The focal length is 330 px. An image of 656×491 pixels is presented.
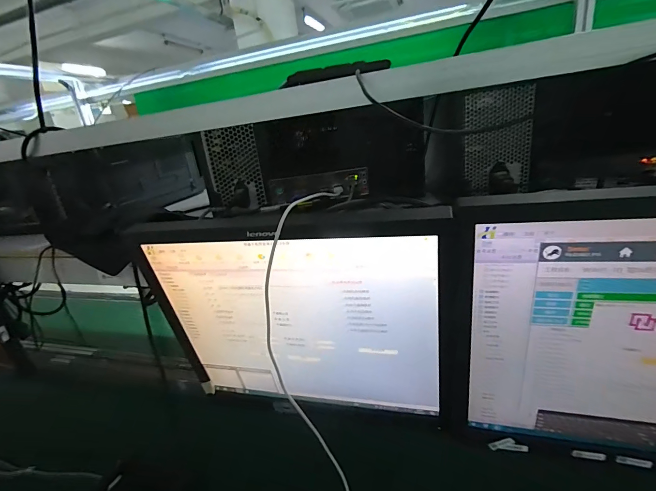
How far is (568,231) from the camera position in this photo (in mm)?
277

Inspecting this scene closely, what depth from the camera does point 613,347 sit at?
313mm

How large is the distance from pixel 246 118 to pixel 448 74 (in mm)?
185

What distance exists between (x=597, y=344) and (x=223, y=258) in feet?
1.282

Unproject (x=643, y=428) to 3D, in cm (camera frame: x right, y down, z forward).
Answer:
(32.9, 19.1, 34.4)

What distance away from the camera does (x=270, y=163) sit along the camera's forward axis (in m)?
0.511

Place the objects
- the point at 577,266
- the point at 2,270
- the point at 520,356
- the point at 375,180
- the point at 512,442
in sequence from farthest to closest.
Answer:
the point at 2,270 → the point at 375,180 → the point at 512,442 → the point at 520,356 → the point at 577,266

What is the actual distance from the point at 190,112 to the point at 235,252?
0.497ft

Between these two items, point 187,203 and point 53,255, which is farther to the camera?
point 187,203

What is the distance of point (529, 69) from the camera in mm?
241

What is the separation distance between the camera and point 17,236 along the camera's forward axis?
27.48 inches

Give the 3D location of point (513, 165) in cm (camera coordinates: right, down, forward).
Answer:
(23.2, -10.1, 41.4)

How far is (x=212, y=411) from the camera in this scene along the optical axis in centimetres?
83.0

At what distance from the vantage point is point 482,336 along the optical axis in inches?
13.54

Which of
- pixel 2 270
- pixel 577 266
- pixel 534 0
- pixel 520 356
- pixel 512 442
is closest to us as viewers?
pixel 577 266

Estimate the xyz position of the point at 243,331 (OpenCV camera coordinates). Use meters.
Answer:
(-0.111, 0.114, 0.436)

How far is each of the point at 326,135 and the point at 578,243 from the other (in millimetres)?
358

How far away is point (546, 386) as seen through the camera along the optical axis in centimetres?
35.1

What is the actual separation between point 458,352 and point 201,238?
1.025 feet

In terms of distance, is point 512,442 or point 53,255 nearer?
point 512,442

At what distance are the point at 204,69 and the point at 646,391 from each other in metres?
1.734

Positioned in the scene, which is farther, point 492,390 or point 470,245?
point 492,390

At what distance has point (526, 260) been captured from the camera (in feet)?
0.972
